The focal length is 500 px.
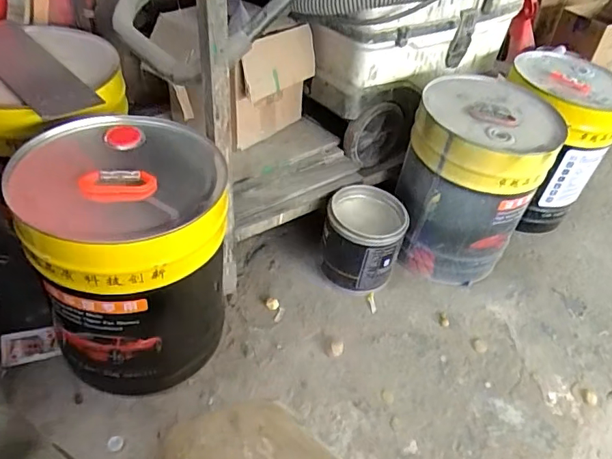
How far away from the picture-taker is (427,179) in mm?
917

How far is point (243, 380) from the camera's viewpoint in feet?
2.70

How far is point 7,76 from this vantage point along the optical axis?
2.438ft

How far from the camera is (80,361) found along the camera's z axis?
0.73 meters

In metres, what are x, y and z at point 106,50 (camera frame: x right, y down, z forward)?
(-0.315, -0.283, 0.801)

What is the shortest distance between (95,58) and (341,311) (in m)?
0.60

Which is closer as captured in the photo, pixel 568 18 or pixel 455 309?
pixel 455 309

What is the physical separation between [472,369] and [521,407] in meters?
0.10

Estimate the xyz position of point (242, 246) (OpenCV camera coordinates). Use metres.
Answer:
(-0.132, 0.036, 1.046)

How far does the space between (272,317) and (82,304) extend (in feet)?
1.22

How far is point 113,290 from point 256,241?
47.1 cm

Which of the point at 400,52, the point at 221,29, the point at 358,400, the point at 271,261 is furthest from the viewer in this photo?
the point at 271,261

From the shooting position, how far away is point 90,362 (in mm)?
728

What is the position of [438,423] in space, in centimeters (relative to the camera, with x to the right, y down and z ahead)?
(21.8, 31.8, 81.1)

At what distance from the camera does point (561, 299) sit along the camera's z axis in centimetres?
103.3

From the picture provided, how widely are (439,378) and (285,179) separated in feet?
1.48

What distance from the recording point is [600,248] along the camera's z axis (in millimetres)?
1162

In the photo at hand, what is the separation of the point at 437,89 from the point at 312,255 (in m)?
0.41

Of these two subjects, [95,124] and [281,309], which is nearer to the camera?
[95,124]

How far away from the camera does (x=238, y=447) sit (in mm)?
478

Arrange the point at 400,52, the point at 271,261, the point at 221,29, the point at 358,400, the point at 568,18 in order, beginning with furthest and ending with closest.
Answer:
the point at 568,18, the point at 271,261, the point at 400,52, the point at 358,400, the point at 221,29

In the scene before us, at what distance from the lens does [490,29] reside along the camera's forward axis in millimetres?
1044

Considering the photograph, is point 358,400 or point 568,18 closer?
point 358,400
